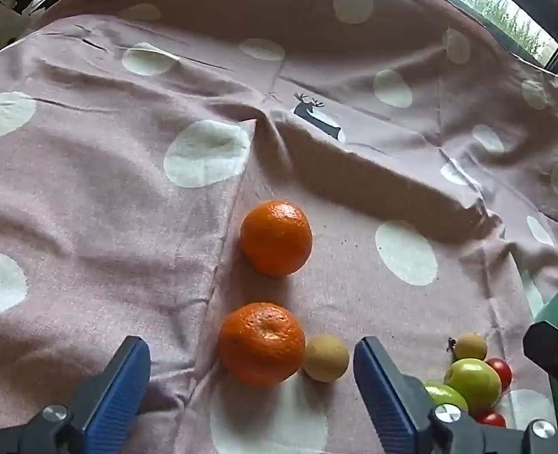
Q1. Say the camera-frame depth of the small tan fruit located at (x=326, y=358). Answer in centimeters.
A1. 18

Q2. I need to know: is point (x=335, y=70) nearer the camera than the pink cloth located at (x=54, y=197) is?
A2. No

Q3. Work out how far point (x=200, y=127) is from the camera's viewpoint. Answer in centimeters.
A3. 26

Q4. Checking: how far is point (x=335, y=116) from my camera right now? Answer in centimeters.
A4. 40

